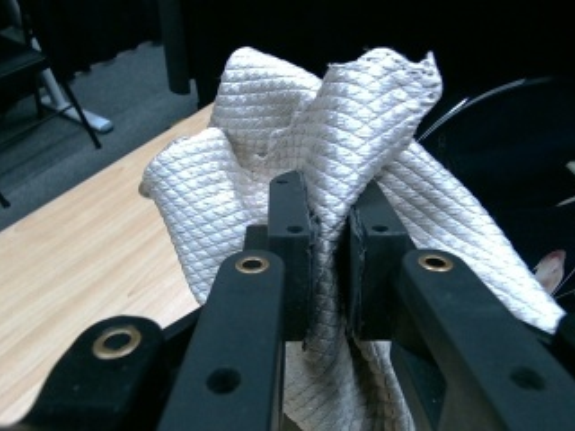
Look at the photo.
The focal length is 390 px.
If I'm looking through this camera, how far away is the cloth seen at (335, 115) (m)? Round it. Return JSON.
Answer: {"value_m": 0.1}
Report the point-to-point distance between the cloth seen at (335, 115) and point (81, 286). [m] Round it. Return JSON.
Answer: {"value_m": 0.3}
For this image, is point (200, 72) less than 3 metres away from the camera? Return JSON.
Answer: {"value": true}
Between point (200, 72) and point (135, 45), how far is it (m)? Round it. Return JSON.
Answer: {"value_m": 1.1}
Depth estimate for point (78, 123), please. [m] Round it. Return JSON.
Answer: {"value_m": 1.7}
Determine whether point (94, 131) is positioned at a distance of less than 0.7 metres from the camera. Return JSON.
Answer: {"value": false}
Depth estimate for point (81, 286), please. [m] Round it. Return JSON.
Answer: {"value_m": 0.4}
